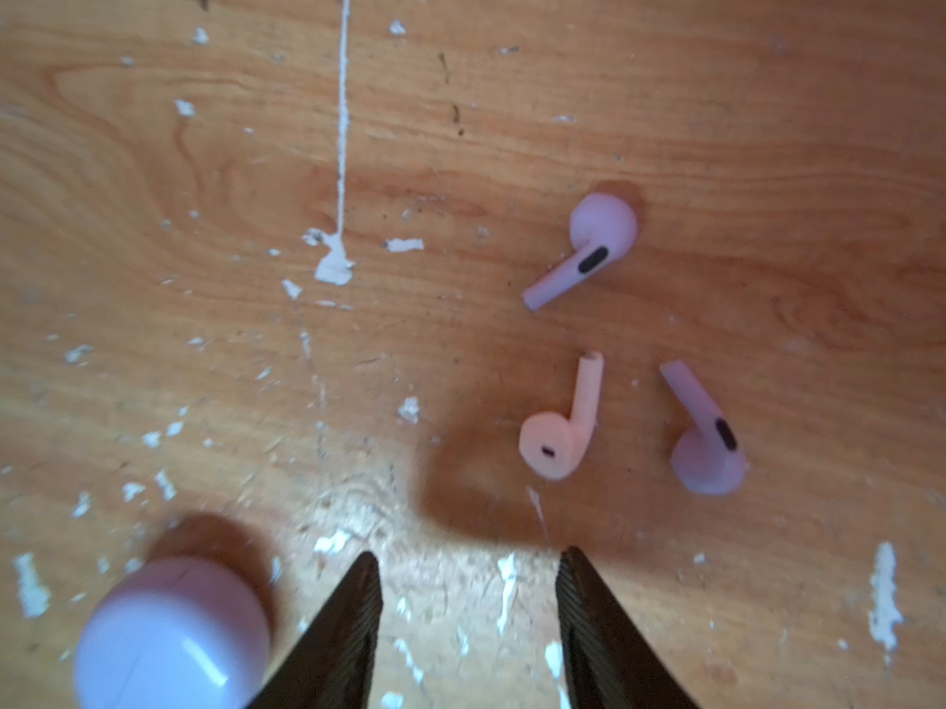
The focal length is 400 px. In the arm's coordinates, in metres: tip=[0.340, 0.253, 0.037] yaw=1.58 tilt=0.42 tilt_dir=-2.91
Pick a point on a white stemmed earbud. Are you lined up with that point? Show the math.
White stemmed earbud: pixel (710, 464)
Spot straight below the gripper: (473, 524)
Offset right in the picture ≈ 0.060 m
Offset up in the picture ≈ 0.021 m
Picture right, in the arm's axes = (cos(yaw), sin(yaw)) = (cos(1.58), sin(1.58)) = (-0.009, 1.000)
Picture up, in the arm's axes = (-sin(yaw), cos(yaw)) = (-1.000, -0.009)
Move = offset right · picture right + offset up · picture up = 0.060 · (-0.009, 1.000) + 0.021 · (-1.000, -0.009) = (-0.022, 0.060) m
Goal = tip + move = (0.340, 0.253) + (-0.022, 0.060) = (0.318, 0.313) m
Distance to move = √((-0.022)² + 0.060²) = 0.064 m
Lined up (within 0.02 m)? 0.064 ≥ 0.02, so no
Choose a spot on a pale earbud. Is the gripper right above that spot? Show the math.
Pale earbud: pixel (553, 439)
Spot straight below the gripper: (473, 524)
Offset right in the picture ≈ 0.021 m
Offset up in the picture ≈ 0.027 m
Picture right, in the arm's axes = (cos(yaw), sin(yaw)) = (cos(1.58), sin(1.58)) = (-0.009, 1.000)
Picture up, in the arm's axes = (-sin(yaw), cos(yaw)) = (-1.000, -0.009)
Move = offset right · picture right + offset up · picture up = 0.021 · (-0.009, 1.000) + 0.027 · (-1.000, -0.009) = (-0.027, 0.021) m
Goal = tip + move = (0.340, 0.253) + (-0.027, 0.021) = (0.313, 0.274) m
Distance to move = √((-0.027)² + 0.021²) = 0.034 m
Lined up (within 0.02 m)? 0.034 ≥ 0.02, so no
